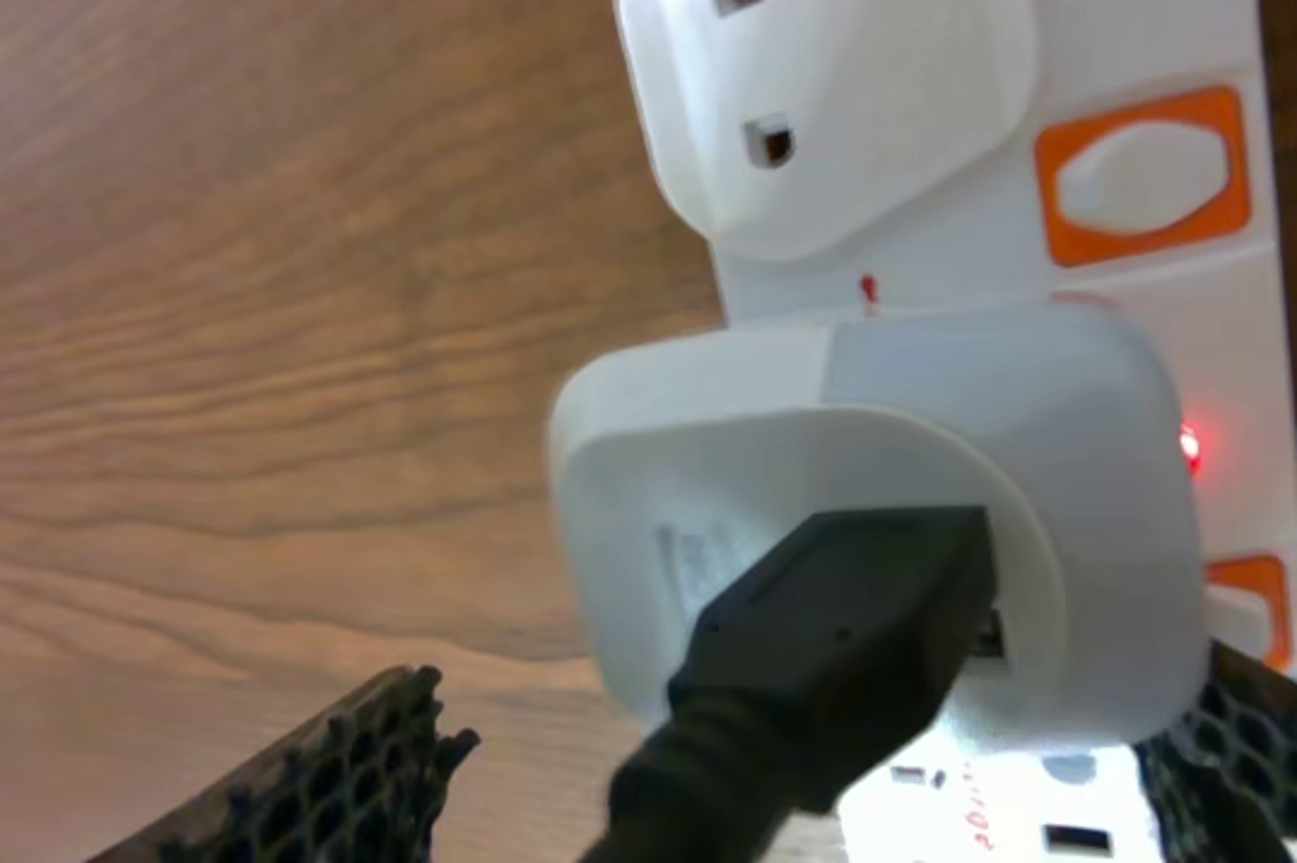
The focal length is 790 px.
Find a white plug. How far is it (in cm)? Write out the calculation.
Pixel: (823, 100)
Opposite edges: (644, 127), (1016, 127)
Size in the image = 1016 − 644 = 372 px
Actual size ≈ 4.4 cm
Depth = focal length × actual size ÷ size in the image = 790 × 4.4 ÷ 372 = 9.3 cm
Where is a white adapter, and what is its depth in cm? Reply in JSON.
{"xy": [738, 430], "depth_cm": 7.3}
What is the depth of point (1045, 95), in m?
0.084
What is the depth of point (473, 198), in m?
0.148
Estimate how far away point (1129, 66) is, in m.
0.082
